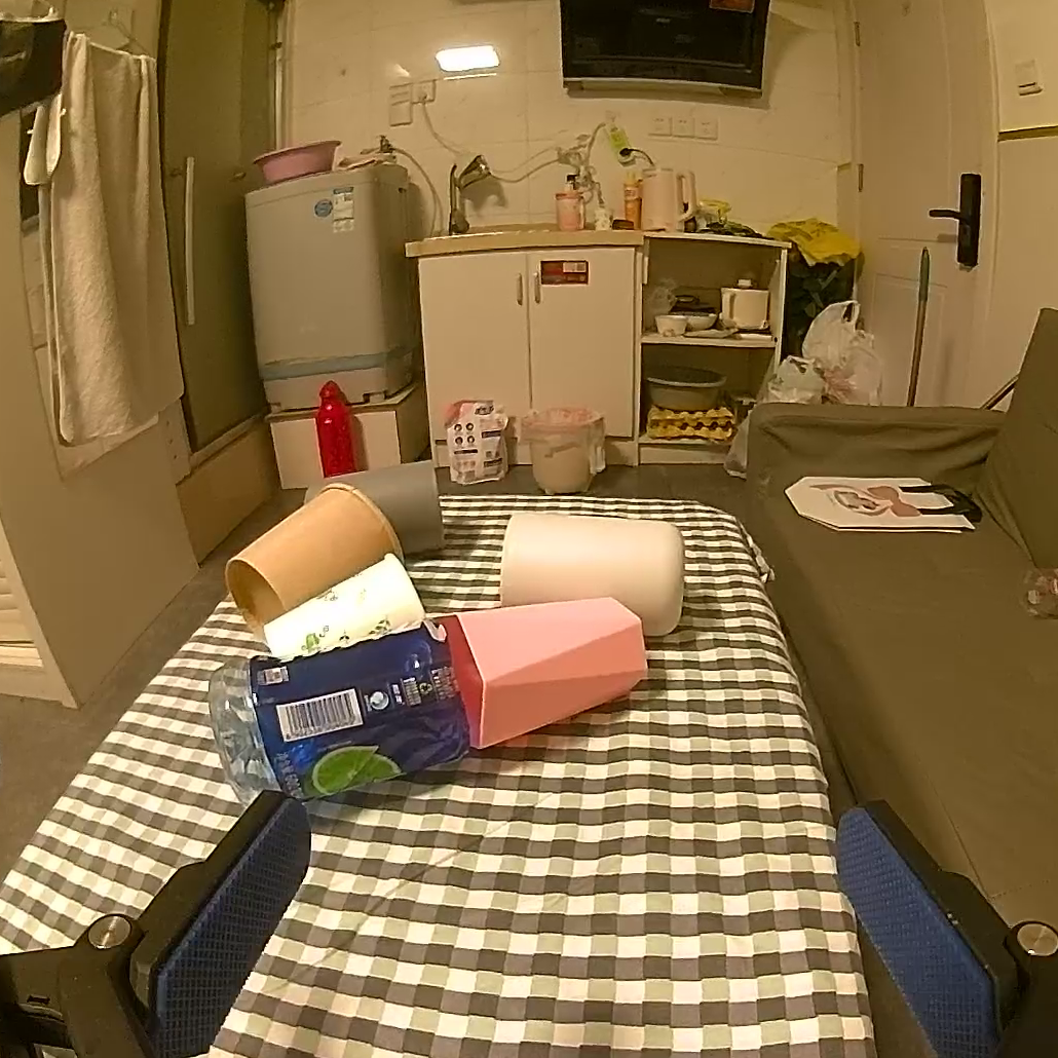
For someone opposite the camera, to bring the brown paper cup at <315, 564> closer to the pink faceted cup at <557, 667>, should I say move it to your right or left?
A. right
B. left
B.
If you nudge a selection box from the white cup at <593, 569> to the blue-labelled plastic bottle at <341, 723> on this image using arrow keys, do you press right or left?
A. right
B. left
B.
A card covers exactly one half of the image, right or left. Which half must it be if the blue-labelled plastic bottle at <341, 723> is hidden?
A. right
B. left
B.
Suppose the pink faceted cup at <557, 667> and the floral paper cup at <346, 615> switched positions. On which side of the pink faceted cup at <557, 667> would the floral paper cup at <346, 615> then be, left or right?
A. right
B. left
A.
After flipping this image so left swaps with right, is the floral paper cup at <346, 615> on the left or right?
A. right
B. left
A.
